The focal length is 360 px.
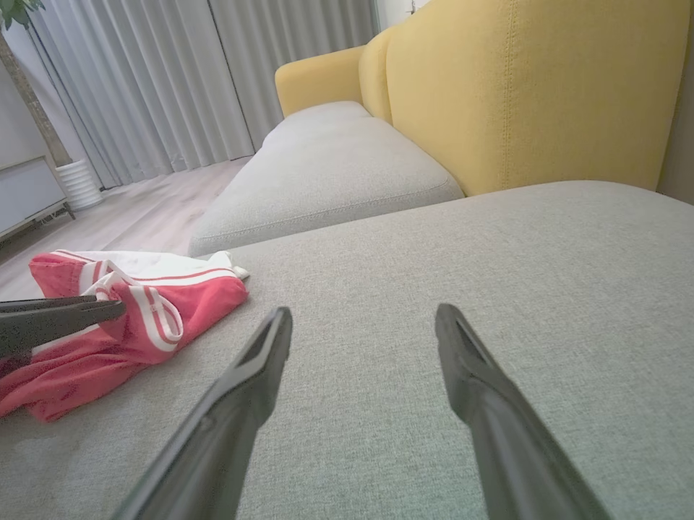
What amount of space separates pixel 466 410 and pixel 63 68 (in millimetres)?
4346

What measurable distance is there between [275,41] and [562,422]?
386.9cm

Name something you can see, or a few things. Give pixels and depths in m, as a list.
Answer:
- garment [141, 317]: 0.265 m

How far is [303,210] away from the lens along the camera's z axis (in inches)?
27.20

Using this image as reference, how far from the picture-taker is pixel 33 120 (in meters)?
2.964

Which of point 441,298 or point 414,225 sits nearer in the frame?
point 441,298

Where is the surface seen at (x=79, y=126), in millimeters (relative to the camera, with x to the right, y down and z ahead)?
(-2466, -1226, 3396)

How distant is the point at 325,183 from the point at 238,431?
0.692m

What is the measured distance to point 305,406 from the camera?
21.0cm

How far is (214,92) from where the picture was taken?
136.73 inches

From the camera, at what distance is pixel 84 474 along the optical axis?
201mm

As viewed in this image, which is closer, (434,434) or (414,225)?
(434,434)

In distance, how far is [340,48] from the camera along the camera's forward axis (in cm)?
343.5

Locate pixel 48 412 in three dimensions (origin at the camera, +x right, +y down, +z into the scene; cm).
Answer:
(-20.5, 10.4, 23.7)

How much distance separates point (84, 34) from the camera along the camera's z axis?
310.9cm

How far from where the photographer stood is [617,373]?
0.188m

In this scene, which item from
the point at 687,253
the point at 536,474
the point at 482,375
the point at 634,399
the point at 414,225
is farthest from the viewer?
the point at 414,225

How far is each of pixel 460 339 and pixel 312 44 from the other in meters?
3.881
